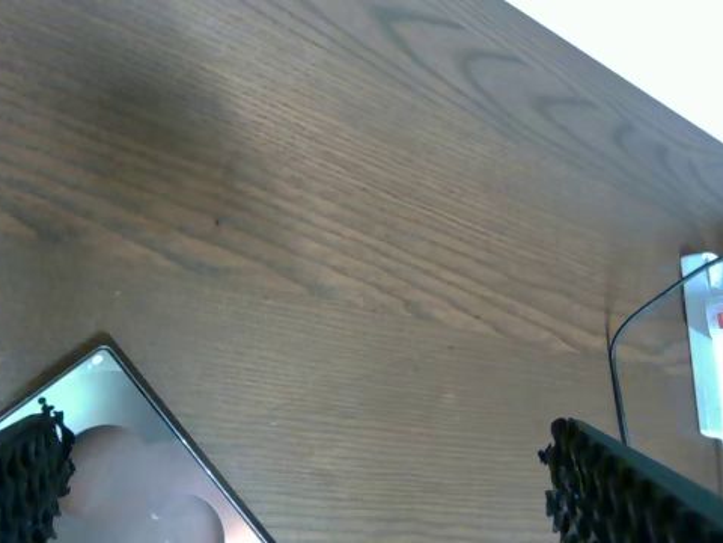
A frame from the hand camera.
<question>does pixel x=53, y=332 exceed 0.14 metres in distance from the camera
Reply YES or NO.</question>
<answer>YES</answer>
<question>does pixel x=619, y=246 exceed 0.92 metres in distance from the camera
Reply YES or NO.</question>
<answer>NO</answer>
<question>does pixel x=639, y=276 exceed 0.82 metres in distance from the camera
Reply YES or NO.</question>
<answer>NO</answer>
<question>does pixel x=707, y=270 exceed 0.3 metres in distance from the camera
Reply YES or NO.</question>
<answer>YES</answer>
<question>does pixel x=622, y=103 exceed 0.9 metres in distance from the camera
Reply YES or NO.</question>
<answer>NO</answer>
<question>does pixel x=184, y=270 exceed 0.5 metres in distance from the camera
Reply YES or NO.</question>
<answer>NO</answer>
